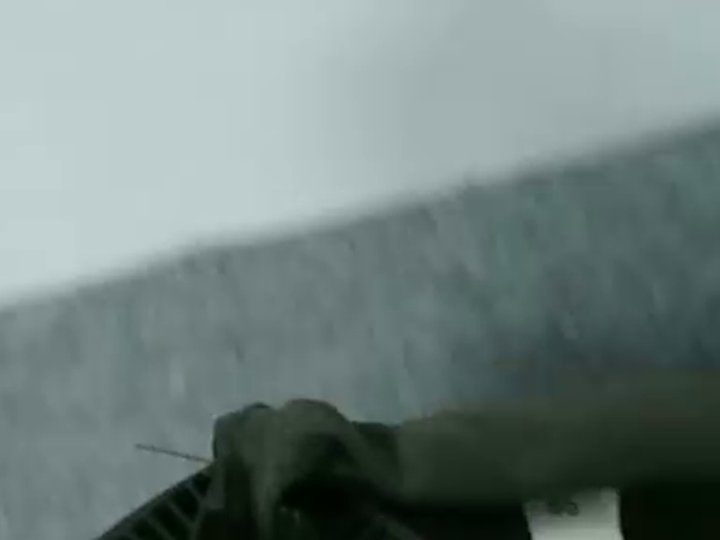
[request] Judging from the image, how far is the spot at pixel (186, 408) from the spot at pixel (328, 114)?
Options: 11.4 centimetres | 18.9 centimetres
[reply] 11.4 centimetres
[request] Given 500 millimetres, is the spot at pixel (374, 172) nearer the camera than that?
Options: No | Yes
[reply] Yes
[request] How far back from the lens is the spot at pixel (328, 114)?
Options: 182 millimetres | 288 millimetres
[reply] 288 millimetres
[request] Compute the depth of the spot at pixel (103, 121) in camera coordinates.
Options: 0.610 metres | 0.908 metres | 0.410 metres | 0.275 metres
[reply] 0.275 metres
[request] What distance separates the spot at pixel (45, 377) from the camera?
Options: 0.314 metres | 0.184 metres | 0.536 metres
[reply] 0.314 metres
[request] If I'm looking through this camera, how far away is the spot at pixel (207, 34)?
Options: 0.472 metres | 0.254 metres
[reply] 0.254 metres
